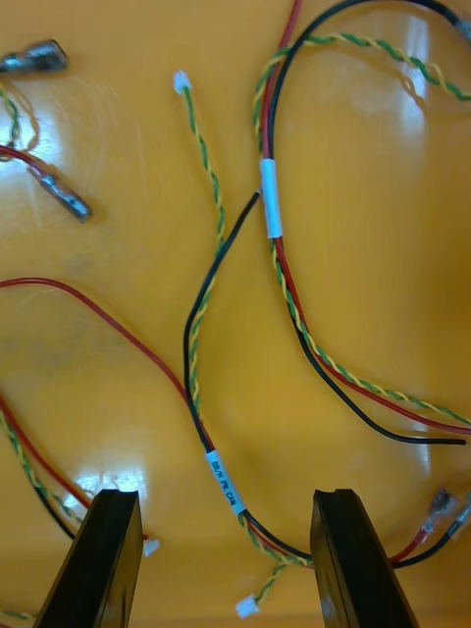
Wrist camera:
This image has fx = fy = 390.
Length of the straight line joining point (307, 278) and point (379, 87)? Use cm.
Around 5.8 centimeters.
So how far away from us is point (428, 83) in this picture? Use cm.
I'd estimate 10.9 centimeters.
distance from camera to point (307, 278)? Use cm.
Maybe 12.5 centimeters.
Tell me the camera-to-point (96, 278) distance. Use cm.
Its depth is about 12.8 centimeters.
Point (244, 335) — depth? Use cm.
The camera is 13.0 centimeters from point (244, 335).
